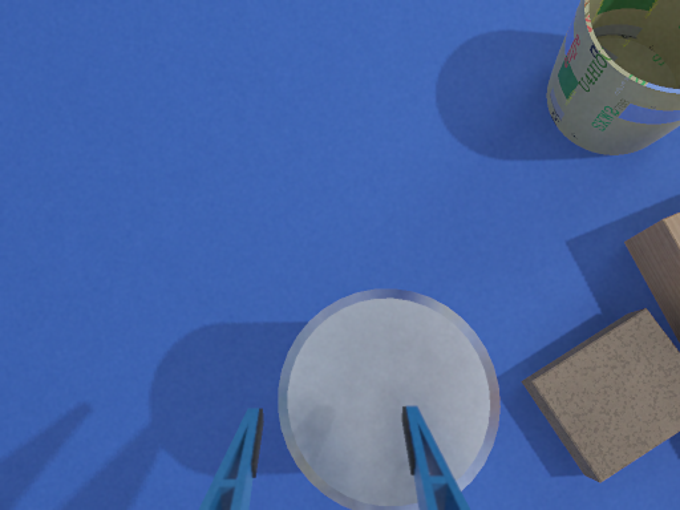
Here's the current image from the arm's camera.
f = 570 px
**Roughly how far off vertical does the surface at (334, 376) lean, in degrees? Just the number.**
90

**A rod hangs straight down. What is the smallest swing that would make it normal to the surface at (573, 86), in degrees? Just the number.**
87

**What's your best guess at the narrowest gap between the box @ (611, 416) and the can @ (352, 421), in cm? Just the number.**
3

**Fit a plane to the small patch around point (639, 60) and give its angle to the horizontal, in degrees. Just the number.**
0

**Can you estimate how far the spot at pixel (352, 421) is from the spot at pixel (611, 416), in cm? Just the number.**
14

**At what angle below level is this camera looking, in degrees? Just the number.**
77

